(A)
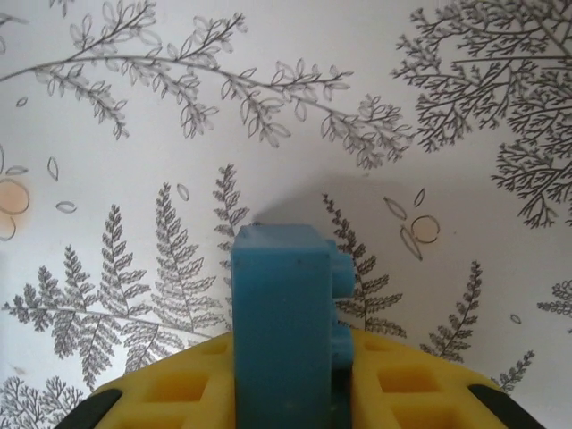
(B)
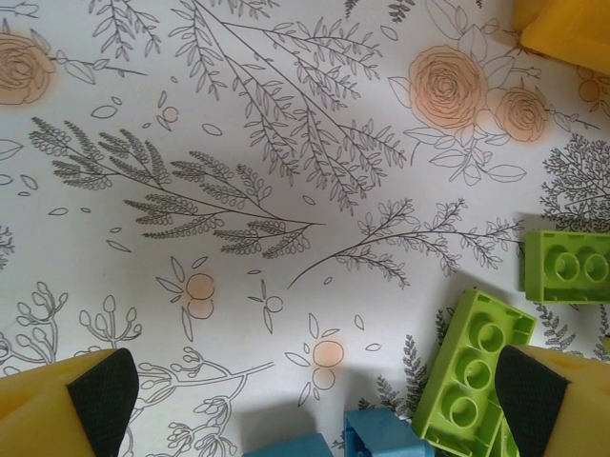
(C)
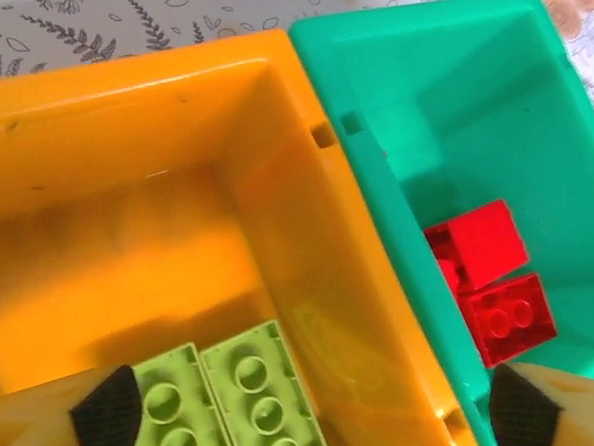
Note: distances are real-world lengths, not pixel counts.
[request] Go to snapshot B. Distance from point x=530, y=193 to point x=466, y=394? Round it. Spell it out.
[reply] four inches
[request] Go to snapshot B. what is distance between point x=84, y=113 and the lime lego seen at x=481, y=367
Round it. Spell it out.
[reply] seven inches
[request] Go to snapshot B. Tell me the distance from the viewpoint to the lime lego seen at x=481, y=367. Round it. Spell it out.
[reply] six inches
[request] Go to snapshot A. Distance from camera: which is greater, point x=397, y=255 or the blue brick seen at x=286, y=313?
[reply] point x=397, y=255
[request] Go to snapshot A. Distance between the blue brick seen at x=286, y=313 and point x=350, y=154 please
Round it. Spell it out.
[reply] two inches
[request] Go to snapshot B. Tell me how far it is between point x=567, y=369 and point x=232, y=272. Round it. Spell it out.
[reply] four inches
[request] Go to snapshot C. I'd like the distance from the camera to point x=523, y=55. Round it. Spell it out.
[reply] seven inches
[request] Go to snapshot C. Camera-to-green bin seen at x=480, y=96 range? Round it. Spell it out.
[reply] eight inches
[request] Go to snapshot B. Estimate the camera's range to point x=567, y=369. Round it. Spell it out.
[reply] three inches
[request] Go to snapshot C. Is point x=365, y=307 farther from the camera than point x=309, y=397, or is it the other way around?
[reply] point x=309, y=397
